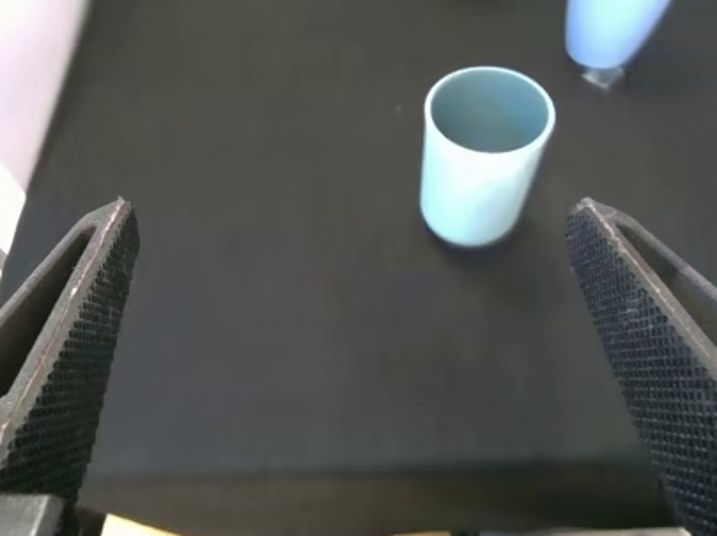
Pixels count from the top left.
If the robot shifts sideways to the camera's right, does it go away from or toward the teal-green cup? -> Toward
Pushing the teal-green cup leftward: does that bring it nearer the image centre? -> Yes
